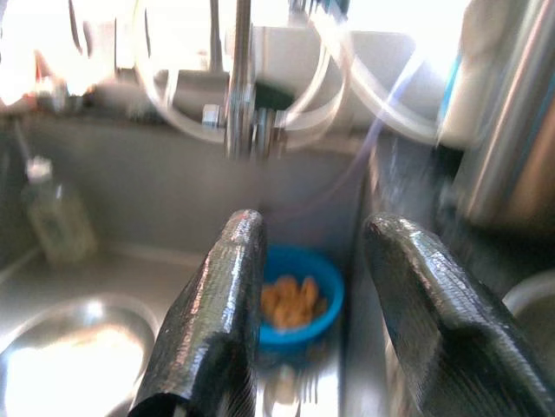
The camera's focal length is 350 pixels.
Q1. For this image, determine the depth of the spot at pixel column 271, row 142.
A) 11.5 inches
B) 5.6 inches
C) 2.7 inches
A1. A) 11.5 inches

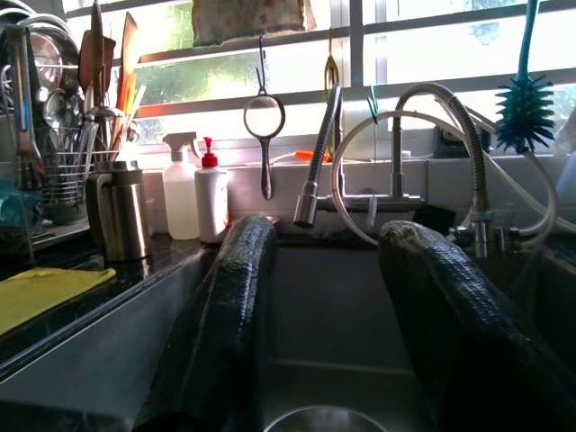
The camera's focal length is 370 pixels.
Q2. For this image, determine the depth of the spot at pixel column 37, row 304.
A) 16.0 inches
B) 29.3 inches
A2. A) 16.0 inches

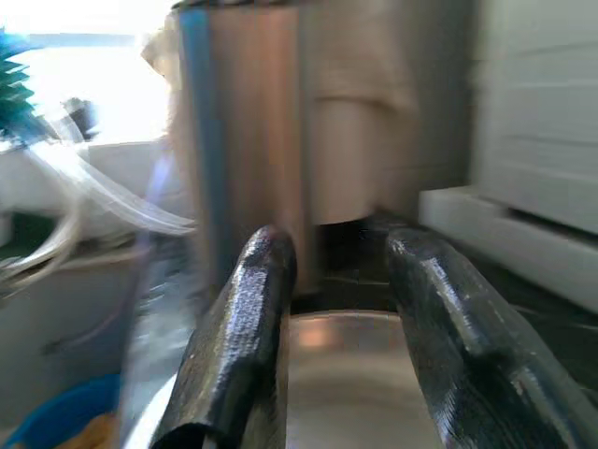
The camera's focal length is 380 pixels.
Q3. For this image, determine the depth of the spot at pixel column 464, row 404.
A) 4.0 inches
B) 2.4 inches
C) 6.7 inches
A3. B) 2.4 inches

